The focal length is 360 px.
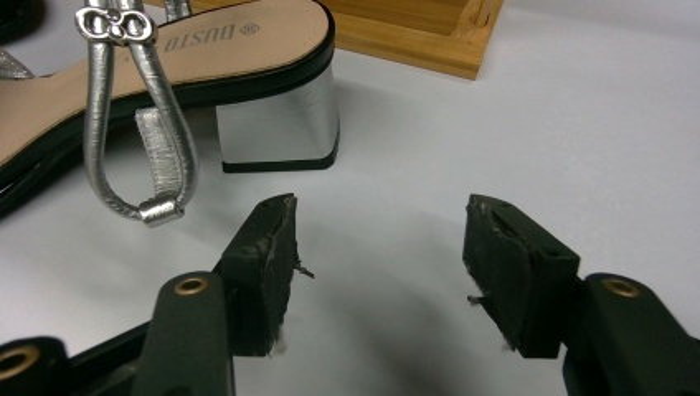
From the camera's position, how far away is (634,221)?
139 mm

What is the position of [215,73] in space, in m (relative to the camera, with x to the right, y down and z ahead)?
(-0.045, -0.042, 0.121)

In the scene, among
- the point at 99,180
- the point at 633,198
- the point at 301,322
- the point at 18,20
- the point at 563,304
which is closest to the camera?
the point at 563,304

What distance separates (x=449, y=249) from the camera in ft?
0.441

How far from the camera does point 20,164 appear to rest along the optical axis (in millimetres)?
141

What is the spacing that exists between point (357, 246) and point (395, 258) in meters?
0.015

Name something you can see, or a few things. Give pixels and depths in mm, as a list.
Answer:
- buckled strap (136, 116): 128 mm

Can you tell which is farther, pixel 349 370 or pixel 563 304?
pixel 349 370

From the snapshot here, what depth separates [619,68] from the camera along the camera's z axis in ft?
0.633

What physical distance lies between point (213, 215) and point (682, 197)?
0.191 m

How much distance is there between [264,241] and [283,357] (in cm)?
5.9

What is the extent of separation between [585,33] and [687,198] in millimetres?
119

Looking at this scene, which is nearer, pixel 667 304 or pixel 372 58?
pixel 667 304

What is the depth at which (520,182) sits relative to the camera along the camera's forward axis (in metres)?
0.151

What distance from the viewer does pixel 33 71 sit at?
20.2 cm

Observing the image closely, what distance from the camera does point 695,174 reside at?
0.152m

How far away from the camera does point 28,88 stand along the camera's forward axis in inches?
6.62

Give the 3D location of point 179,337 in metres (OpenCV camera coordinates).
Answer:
(-0.025, 0.021, 0.053)
